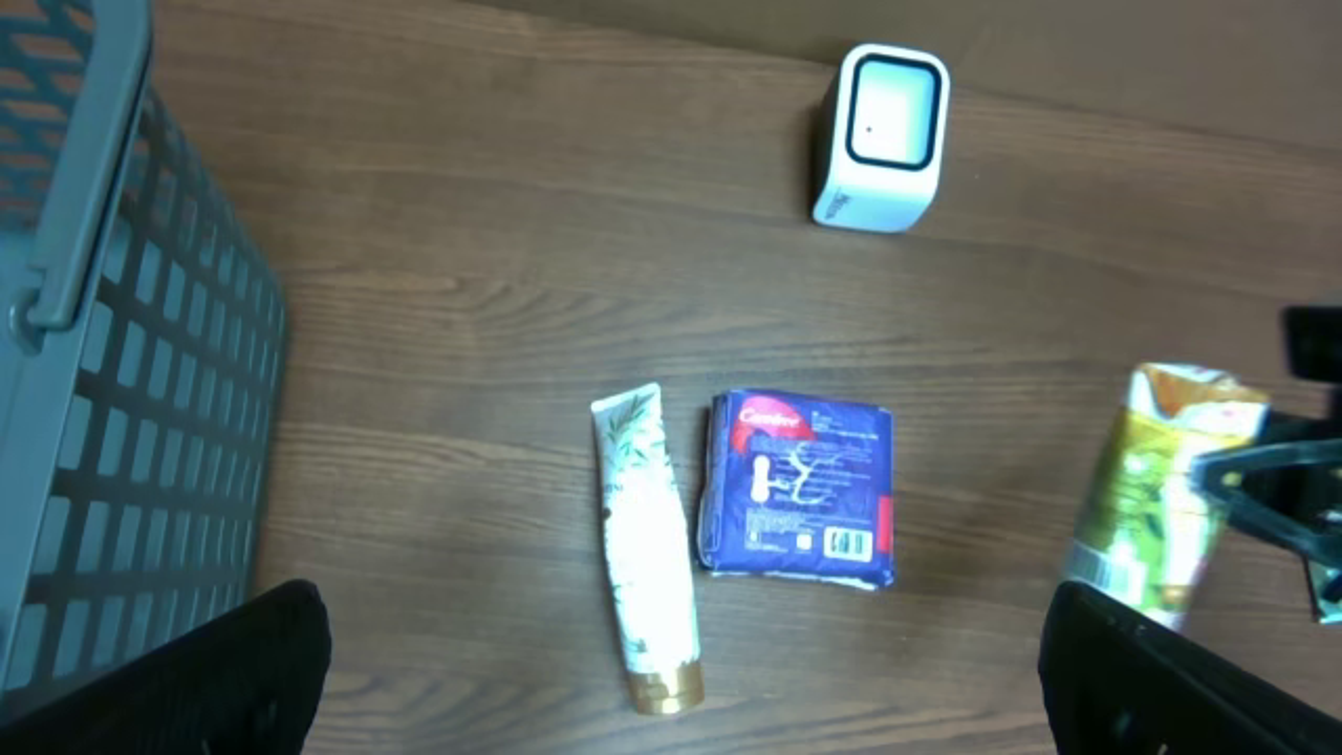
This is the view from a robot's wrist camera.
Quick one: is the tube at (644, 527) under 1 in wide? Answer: no
